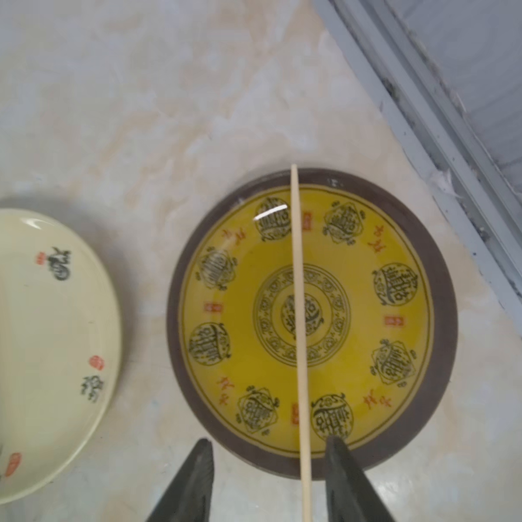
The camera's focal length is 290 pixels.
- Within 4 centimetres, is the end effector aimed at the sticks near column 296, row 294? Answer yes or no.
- Yes
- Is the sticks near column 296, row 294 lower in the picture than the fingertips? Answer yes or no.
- No
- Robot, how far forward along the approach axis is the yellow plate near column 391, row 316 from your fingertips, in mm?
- About 70 millimetres
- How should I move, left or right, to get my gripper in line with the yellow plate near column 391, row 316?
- Right
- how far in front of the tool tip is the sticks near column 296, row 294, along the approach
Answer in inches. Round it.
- About 3 inches
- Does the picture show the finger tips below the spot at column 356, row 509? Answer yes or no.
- No
